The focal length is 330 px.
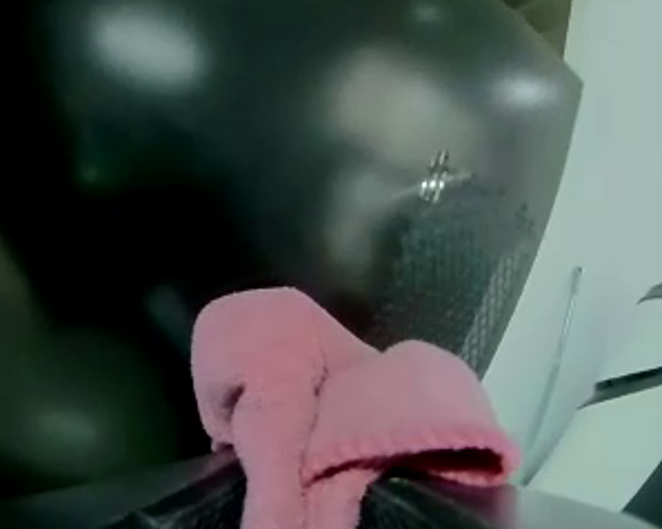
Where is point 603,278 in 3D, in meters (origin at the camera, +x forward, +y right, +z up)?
(1.024, 0.953, -0.041)

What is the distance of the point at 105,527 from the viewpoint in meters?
0.047

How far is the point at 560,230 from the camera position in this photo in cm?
99.0

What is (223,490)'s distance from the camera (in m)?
0.072

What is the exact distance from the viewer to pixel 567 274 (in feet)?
3.305

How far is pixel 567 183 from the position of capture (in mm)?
961

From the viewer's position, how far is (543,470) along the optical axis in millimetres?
887

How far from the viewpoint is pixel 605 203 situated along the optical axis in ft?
3.274

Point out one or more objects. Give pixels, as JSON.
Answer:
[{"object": "glossy fridge wall", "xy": [147, 143]}, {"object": "cloth", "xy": [336, 418]}]

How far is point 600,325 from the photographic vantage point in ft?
3.337

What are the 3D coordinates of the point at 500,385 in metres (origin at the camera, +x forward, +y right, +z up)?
(1.029, 0.570, -0.394)
